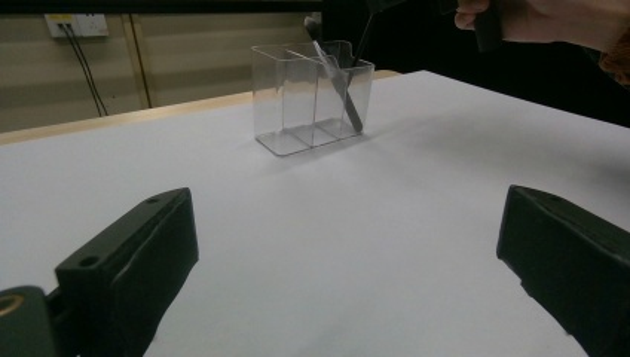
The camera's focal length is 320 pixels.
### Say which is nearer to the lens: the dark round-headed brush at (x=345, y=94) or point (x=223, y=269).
Point (x=223, y=269).

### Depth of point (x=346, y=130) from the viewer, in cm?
Approximately 38.2 cm.

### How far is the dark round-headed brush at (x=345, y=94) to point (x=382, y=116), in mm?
Approximately 125 mm.

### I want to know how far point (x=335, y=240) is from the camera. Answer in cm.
Approximately 24.3 cm.

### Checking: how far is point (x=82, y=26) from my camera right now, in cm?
Approximately 112.9 cm.

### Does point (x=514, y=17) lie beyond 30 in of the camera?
No.

